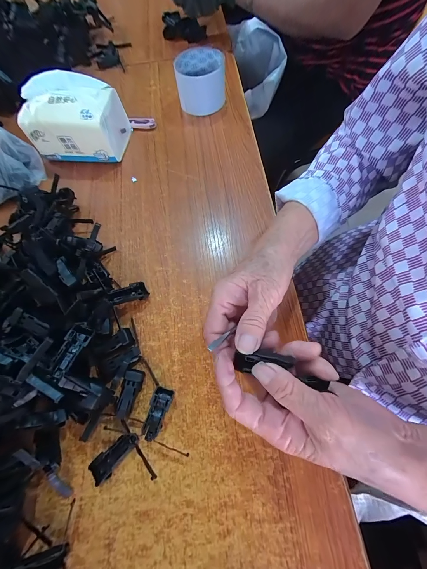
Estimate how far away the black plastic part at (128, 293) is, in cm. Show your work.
Endpoints: (107, 298), (147, 289)
Real span: about 5.0 cm
Span in pixels = sqrt((147 - 107)^2 + (298 - 289)^2) = 41 px
Focal length: about 240 px
Depth = focal length * real span / span in pixels = 240 * 5.0 / 41 = 29.3 cm
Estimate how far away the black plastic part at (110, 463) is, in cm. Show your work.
Endpoints: (93, 477), (136, 434)
Real span: about 6.1 cm
Span in pixels = sqrt((136 - 93)^2 + (477 - 434)^2) = 61 px
Depth = focal length * real span / span in pixels = 240 * 6.1 / 61 = 24.0 cm
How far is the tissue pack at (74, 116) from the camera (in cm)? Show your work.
Endpoints: (17, 122), (130, 122)
Real span: about 18.3 cm
Span in pixels = 130 - 17 = 113 px
Depth = focal length * real span / span in pixels = 240 * 18.3 / 113 = 38.9 cm
